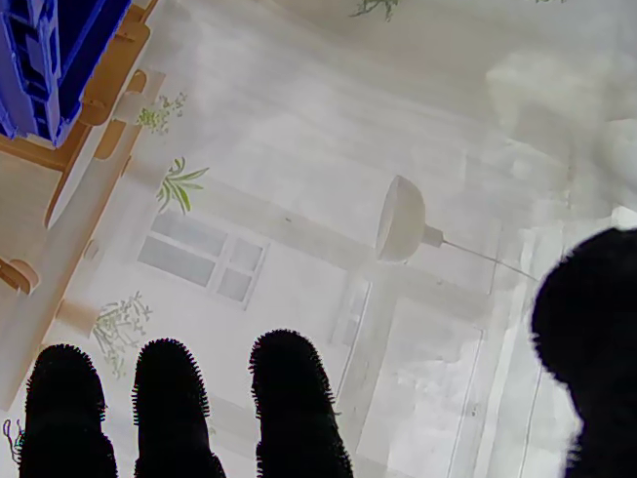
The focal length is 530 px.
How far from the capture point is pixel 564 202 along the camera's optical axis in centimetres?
92.3

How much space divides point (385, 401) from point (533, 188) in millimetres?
423

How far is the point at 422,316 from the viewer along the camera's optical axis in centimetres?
75.0

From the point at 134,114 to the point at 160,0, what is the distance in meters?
0.197

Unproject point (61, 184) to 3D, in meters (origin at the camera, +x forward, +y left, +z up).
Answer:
(0.651, 0.333, 0.073)

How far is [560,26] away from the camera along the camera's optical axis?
1100 mm

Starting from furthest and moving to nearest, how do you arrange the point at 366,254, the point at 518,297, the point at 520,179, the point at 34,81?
the point at 520,179, the point at 518,297, the point at 366,254, the point at 34,81

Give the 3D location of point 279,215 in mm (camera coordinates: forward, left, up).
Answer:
(725, 55, 31)

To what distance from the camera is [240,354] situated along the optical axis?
25.37 inches

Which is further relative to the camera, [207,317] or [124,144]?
[124,144]

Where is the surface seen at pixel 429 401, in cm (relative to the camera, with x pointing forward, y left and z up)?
(71.0, -13.6, -20.7)

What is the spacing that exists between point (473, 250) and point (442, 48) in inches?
14.01

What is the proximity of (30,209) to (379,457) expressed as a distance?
0.536 metres

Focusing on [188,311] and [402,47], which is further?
[402,47]

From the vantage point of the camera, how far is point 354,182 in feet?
2.596

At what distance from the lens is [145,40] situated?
2.471ft

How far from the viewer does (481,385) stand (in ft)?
2.446

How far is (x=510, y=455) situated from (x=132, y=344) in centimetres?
49.9

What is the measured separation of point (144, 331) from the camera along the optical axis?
2.028ft

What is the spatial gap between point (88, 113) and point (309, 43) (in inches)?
14.36

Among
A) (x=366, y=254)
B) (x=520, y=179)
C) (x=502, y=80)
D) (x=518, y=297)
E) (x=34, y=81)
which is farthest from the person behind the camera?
(x=502, y=80)

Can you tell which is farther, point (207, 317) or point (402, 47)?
point (402, 47)

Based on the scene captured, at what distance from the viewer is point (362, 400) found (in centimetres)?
67.7
